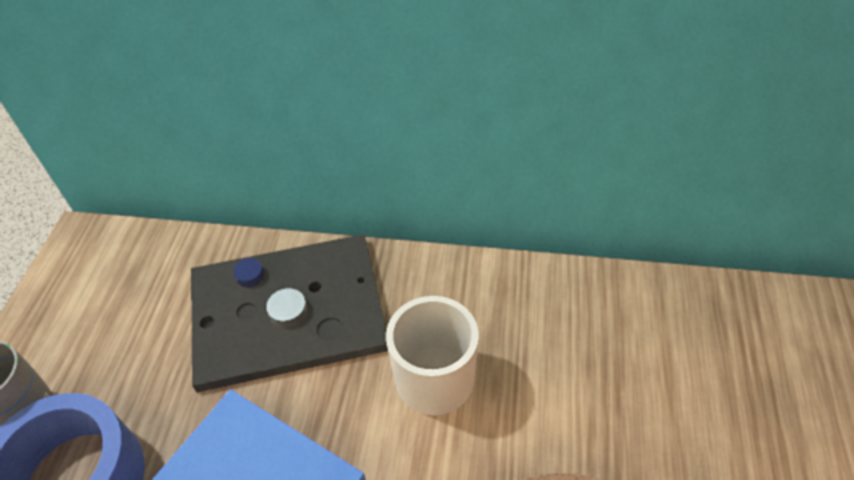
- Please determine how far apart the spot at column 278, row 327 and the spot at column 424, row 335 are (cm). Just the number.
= 13
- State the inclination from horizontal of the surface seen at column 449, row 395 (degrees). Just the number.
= 88
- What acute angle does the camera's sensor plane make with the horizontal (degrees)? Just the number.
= 39
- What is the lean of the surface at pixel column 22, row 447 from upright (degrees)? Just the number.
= 0
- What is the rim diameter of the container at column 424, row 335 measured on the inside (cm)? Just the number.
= 6
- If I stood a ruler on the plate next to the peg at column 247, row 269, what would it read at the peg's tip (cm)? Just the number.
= 1
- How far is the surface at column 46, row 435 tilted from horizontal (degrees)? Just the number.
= 90
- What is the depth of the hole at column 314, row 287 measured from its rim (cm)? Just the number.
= 1
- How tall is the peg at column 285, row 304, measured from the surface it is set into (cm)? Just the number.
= 1
